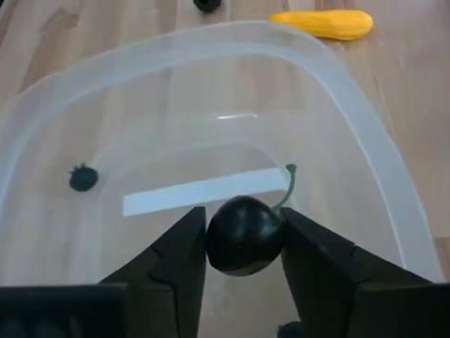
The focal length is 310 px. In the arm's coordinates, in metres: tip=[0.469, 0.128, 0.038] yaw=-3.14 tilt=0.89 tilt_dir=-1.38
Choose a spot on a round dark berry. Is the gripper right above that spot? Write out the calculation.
Round dark berry: pixel (245, 235)
Spot straight below the gripper: (250, 219)
Error right in the image ≈ -0.001 m
Error up in the image ≈ -0.009 m
Image right, in the arm's axes = (cos(yaw), sin(yaw)) = (cos(-3.14), sin(-3.14)) = (-1.000, -0.002)
Image up, in the arm's axes = (-sin(yaw), cos(yaw)) = (0.002, -1.000)
Move = error right * image right + error up * image up = -0.001 * (-1.000, -0.002) + (-0.009) * (0.002, -1.000) = (0.001, 0.009) m
Goal = tip + move = (0.469, 0.128) + (0.001, 0.009) = (0.470, 0.137) m
Length of the move = sqrt(0.001^2 + 0.009^2) = 0.009 m
Lined up (within 0.02 m)? 0.009 < 0.02, so yes
